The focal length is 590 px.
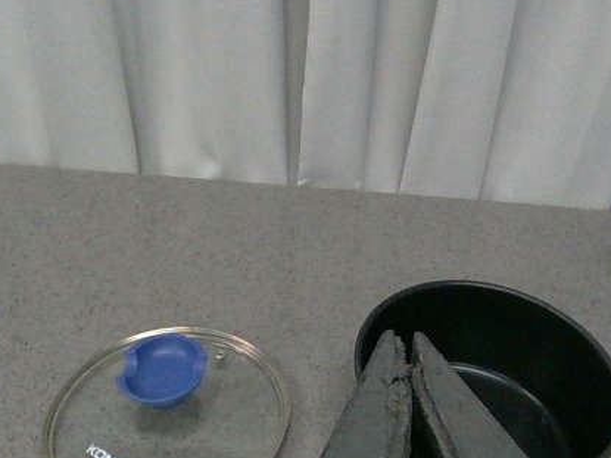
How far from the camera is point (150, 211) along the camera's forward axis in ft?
2.171

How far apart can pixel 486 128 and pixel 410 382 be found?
2.017 feet

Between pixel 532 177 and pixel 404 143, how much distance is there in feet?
0.521

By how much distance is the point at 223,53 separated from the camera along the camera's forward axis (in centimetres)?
63.8

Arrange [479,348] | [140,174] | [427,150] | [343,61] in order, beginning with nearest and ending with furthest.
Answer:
1. [479,348]
2. [343,61]
3. [427,150]
4. [140,174]

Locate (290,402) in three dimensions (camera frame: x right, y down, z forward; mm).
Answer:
(-11, 130, 437)

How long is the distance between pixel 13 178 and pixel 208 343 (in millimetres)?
379

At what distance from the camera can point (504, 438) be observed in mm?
71

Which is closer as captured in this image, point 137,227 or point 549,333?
point 549,333

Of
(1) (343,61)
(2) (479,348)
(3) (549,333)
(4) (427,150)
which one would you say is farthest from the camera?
(4) (427,150)

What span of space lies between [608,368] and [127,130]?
0.569 m

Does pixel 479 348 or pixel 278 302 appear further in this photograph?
pixel 278 302

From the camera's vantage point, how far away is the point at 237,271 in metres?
0.572

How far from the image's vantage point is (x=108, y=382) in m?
0.449

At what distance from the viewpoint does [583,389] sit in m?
0.383

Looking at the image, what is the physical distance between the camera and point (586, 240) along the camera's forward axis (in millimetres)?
644

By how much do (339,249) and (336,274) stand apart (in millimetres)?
44

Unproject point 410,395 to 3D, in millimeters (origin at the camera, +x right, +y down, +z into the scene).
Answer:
(15, 23, 82)

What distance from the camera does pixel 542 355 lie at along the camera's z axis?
1.365 ft

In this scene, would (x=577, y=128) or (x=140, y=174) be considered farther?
(x=140, y=174)

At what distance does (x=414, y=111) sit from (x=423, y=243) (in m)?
0.153

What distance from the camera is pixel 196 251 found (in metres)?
0.599

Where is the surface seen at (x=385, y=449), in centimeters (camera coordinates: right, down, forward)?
(1.0, 2.6, 6.9)
